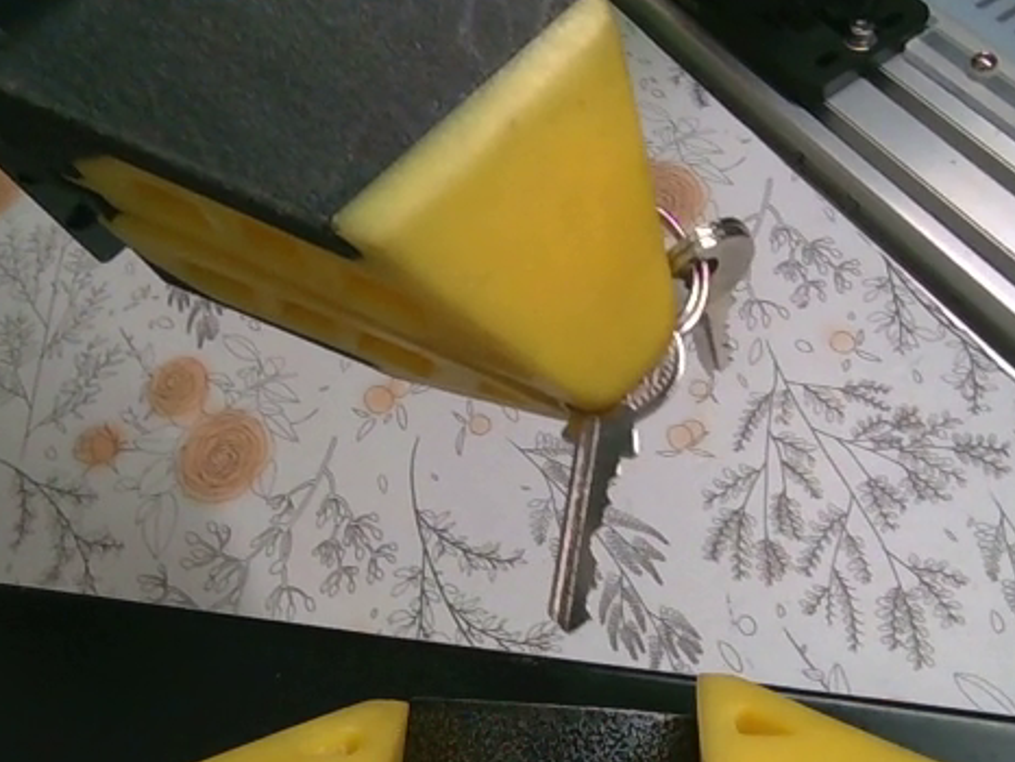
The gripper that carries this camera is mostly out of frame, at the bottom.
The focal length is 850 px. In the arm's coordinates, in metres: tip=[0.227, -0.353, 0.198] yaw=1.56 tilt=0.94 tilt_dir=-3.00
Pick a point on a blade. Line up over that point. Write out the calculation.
Blade: pixel (587, 495)
Going straight down, the gripper lands at: (540, 731)
Gap right in the picture ≈ 0.008 m
Gap up in the picture ≈ 0.024 m
Picture right, in the arm's axes = (cos(yaw), sin(yaw)) = (cos(1.56), sin(1.56)) = (0.011, 1.000)
Picture up, in the arm's axes = (-sin(yaw), cos(yaw)) = (-1.000, 0.011)
Move = gap right · picture right + gap up · picture up = 0.008 · (0.011, 1.000) + 0.024 · (-1.000, 0.011) = (-0.024, 0.008) m
Target = tip + move = (0.227, -0.353) + (-0.024, 0.008) = (0.203, -0.345) m
Distance to move = √((-0.024)² + 0.008²) = 0.025 m
Lined up before the move (within 0.02 m)? 0.025 ≥ 0.02, so no
